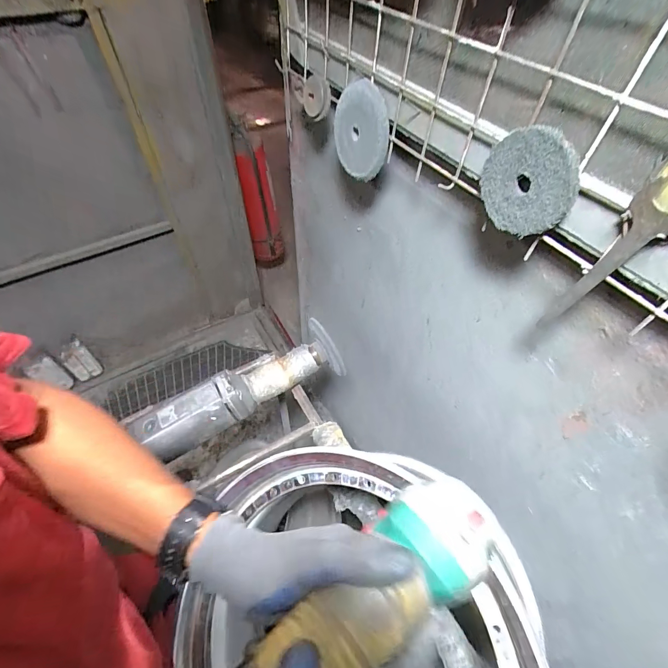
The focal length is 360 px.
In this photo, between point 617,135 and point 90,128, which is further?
point 90,128

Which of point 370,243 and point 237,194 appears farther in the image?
point 237,194

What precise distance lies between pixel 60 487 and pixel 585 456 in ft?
1.871

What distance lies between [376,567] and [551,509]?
0.462 m

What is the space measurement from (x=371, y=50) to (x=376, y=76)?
42mm

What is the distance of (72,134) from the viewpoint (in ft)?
3.746

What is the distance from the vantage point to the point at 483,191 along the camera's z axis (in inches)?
13.78

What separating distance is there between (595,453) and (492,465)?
21.6 centimetres

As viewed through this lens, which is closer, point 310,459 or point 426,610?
point 426,610

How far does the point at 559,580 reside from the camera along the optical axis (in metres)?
0.598

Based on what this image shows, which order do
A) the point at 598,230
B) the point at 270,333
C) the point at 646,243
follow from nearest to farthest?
the point at 646,243 < the point at 598,230 < the point at 270,333

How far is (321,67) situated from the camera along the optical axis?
533mm

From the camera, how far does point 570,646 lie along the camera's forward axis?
0.620m

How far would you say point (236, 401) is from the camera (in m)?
0.621

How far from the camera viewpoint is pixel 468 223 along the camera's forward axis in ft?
1.527

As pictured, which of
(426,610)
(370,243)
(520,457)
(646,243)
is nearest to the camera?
(426,610)

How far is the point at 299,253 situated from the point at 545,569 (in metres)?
0.854

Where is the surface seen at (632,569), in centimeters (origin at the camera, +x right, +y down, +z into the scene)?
(38.4, 30.3, 45.7)

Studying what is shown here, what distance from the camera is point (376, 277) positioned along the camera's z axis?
751 mm

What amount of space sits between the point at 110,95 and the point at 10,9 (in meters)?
0.314

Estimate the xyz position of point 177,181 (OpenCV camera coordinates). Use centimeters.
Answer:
(-63.2, -61.7, 143.8)

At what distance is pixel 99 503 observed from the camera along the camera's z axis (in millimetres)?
286

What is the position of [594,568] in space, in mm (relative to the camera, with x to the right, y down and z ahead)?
(379, 340, 516)
